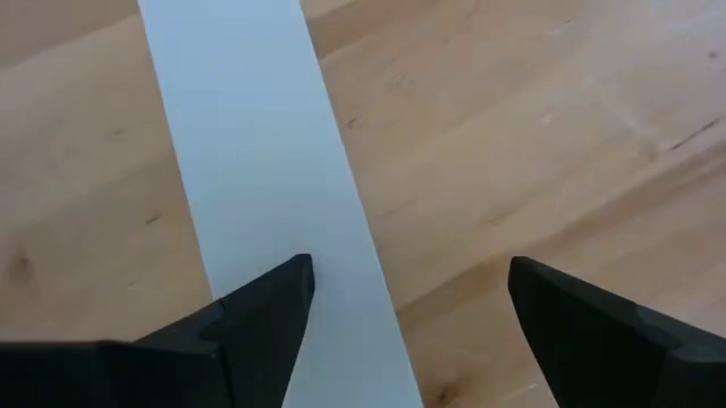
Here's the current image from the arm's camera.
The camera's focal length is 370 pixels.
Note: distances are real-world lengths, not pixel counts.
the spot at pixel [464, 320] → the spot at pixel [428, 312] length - 0.5 inches.
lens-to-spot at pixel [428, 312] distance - 4.6 inches.
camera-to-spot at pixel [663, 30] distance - 5.3 inches.
